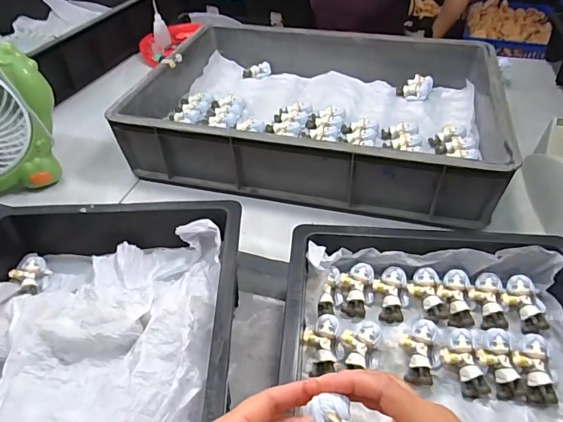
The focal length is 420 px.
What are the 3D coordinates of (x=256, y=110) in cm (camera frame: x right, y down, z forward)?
(-4.9, -19.5, 81.1)

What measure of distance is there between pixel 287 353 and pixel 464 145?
464 millimetres

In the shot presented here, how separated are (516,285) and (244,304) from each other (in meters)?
0.310

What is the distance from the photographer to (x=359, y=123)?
72.2cm

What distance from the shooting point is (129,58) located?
1064 millimetres

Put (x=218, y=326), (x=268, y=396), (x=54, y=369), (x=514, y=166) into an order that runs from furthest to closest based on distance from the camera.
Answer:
(x=514, y=166), (x=54, y=369), (x=218, y=326), (x=268, y=396)

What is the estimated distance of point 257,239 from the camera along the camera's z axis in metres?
0.600

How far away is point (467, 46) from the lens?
2.548 feet

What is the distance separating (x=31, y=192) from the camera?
0.700 metres

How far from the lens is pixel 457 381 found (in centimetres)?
41.2

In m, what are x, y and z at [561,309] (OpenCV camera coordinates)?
(0.292, 0.102, 0.436)

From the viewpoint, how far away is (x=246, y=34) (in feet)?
2.953

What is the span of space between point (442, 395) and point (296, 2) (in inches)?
87.29

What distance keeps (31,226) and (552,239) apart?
63.0cm

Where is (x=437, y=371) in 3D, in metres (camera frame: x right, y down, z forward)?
(0.156, 0.159, 0.420)

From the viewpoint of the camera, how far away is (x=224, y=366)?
36.4cm

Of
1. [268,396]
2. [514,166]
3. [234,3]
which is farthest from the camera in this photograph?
[234,3]

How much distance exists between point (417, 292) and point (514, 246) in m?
0.116

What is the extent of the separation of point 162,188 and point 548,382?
585 mm

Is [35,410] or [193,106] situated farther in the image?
[193,106]

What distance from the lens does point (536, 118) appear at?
31.96 inches

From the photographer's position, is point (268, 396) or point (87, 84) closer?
point (268, 396)

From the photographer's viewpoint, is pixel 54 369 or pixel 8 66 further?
pixel 8 66
